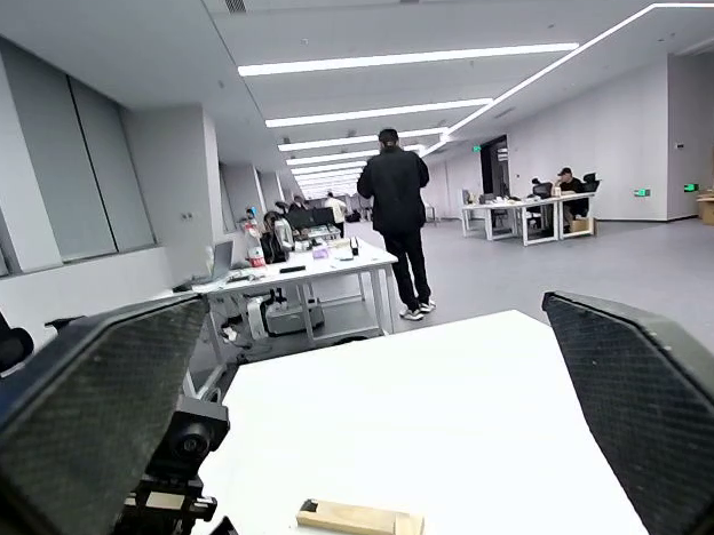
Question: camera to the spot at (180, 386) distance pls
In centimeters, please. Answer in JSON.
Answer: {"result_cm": 9.0}

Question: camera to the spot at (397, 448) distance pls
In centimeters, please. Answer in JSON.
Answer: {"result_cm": 44.8}

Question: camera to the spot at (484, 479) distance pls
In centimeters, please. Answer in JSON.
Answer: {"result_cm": 37.1}

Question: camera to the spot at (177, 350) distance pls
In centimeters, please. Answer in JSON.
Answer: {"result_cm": 8.5}

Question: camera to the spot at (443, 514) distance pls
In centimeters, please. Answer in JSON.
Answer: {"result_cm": 33.9}

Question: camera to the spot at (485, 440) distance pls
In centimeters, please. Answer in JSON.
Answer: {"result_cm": 43.0}

